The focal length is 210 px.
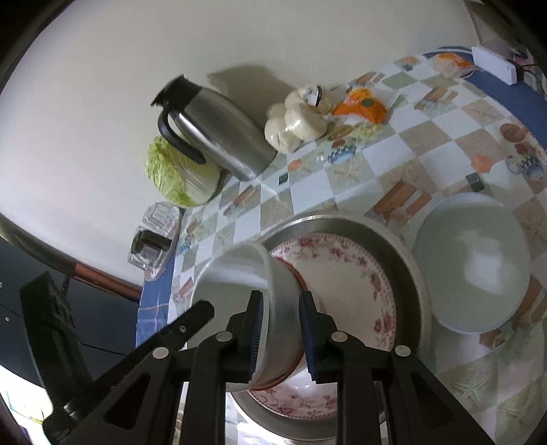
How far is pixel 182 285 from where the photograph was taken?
0.453 meters

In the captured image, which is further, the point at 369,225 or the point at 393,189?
the point at 393,189

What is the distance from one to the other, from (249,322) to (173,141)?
33.7cm

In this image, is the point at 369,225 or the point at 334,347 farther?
the point at 369,225

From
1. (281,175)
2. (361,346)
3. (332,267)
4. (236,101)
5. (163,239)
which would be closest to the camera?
(361,346)

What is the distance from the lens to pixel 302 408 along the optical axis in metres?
0.142

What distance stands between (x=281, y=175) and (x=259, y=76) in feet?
0.832

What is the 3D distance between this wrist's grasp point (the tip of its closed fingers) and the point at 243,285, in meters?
0.064

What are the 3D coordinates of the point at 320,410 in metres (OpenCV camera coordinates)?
(0.035, 0.140, 0.129)

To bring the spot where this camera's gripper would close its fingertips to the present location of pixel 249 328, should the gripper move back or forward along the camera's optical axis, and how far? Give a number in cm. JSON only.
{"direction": "back", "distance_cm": 4.5}

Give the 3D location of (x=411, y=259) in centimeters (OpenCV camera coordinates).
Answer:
(10.1, 1.4, 13.4)

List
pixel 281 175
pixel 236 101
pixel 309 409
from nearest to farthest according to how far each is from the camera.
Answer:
pixel 309 409, pixel 281 175, pixel 236 101

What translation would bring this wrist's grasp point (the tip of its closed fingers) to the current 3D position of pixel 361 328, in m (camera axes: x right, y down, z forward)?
(0.074, 0.041, 0.037)

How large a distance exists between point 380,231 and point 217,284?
15.0 centimetres

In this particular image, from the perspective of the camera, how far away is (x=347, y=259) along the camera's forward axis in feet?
0.626

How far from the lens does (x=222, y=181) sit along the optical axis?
542 mm

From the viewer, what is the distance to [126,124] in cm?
40.3

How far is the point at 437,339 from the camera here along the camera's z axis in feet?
0.449

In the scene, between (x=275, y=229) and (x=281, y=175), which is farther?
(x=281, y=175)

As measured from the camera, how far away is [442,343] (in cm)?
13.2

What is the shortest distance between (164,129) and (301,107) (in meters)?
0.239

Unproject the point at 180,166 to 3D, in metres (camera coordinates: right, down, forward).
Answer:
(-0.220, -0.169, 0.419)

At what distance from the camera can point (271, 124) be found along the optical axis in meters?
0.352

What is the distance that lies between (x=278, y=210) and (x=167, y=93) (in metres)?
0.302

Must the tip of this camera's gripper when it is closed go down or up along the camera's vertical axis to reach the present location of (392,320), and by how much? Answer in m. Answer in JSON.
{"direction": "down", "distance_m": 0.021}

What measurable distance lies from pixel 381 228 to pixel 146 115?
58.8cm

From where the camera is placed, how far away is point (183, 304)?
41.9 cm
